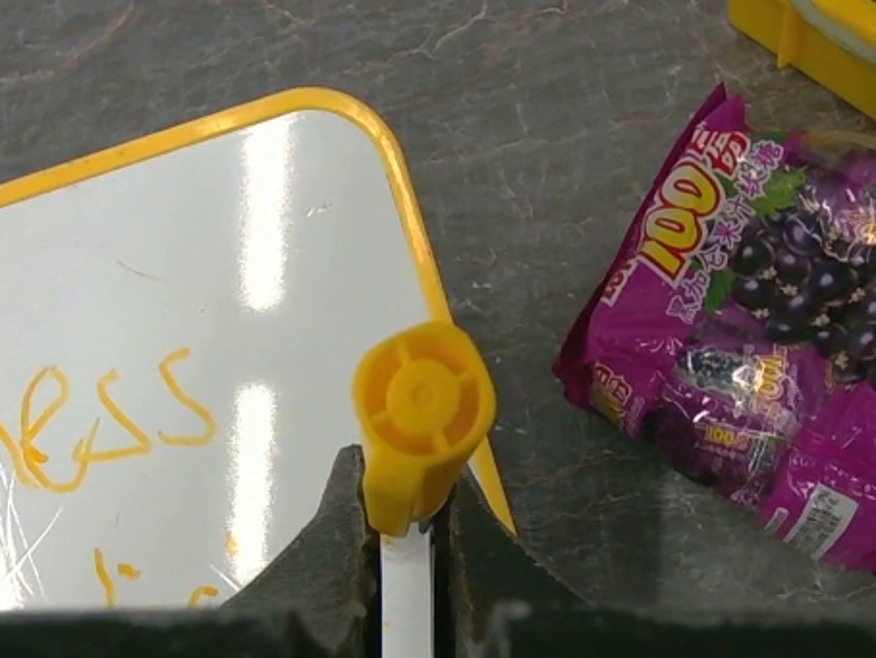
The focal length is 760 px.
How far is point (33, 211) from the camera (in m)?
0.21
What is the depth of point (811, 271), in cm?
25.6
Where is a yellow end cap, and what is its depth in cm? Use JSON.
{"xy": [427, 406], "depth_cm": 7.2}
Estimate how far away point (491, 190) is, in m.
0.39
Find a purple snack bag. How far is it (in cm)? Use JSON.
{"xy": [813, 311], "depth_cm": 25.4}
